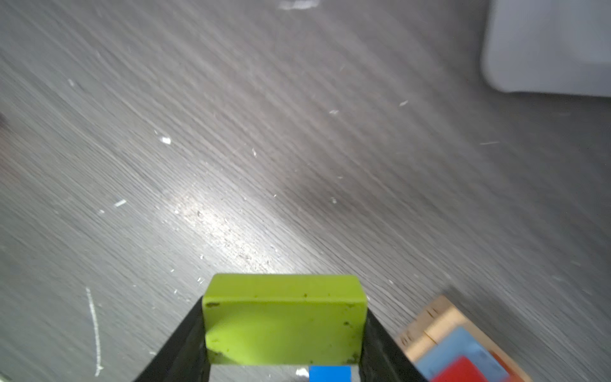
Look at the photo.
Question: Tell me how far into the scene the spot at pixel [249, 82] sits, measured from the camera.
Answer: approx. 13.6 cm

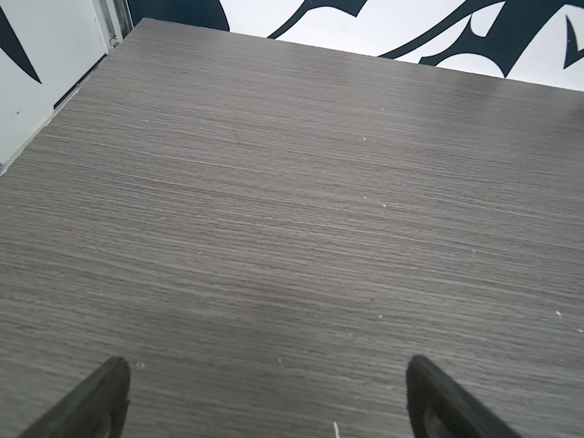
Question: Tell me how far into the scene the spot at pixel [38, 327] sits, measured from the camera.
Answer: approx. 14.1 cm

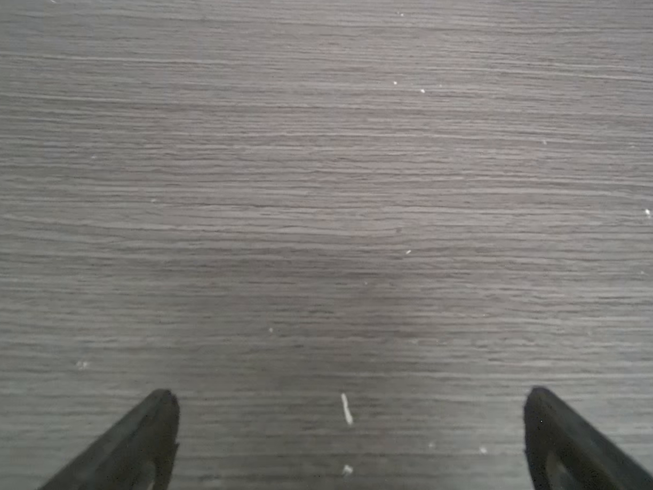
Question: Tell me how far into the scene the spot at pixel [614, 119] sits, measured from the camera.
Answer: approx. 17.8 cm

